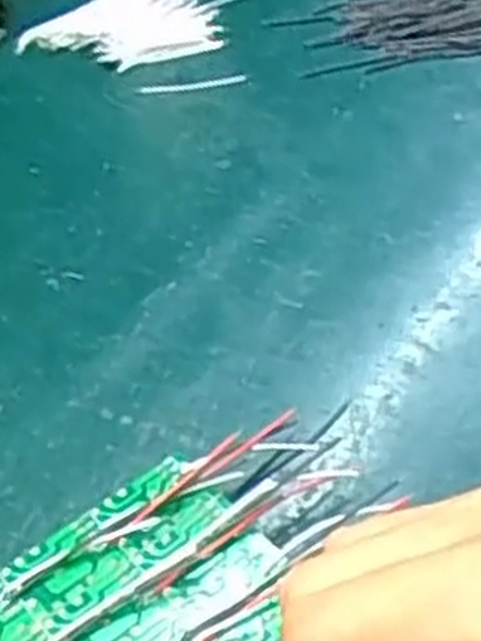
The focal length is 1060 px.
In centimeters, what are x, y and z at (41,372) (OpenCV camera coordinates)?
(-6.2, 1.6, 33.1)

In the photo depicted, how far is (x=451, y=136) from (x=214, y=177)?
9.7 cm

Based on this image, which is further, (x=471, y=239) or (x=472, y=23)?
(x=472, y=23)

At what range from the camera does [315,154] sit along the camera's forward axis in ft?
1.348

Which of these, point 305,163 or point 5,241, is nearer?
point 5,241

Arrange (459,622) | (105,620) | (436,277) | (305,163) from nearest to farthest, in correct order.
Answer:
(459,622) → (105,620) → (436,277) → (305,163)

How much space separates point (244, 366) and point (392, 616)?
0.146 meters

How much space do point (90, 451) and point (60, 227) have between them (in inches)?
3.79

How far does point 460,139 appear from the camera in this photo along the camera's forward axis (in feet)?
1.376

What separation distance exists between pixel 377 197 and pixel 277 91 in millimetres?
71

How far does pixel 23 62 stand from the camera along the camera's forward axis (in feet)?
1.434

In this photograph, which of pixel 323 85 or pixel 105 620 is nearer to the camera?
pixel 105 620

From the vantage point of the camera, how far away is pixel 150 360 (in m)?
0.337

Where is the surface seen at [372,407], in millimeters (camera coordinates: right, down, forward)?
(41, 27, 325)

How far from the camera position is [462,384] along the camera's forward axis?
0.333 m

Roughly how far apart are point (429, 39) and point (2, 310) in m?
0.222

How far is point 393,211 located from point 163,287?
9.1cm

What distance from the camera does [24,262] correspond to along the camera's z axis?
14.30 inches

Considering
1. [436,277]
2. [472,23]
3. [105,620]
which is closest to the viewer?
[105,620]

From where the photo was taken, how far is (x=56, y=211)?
0.380m

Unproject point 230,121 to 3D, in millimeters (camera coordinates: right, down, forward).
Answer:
(-4, -77, 420)

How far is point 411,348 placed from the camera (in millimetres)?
341

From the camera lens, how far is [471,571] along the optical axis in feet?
0.647
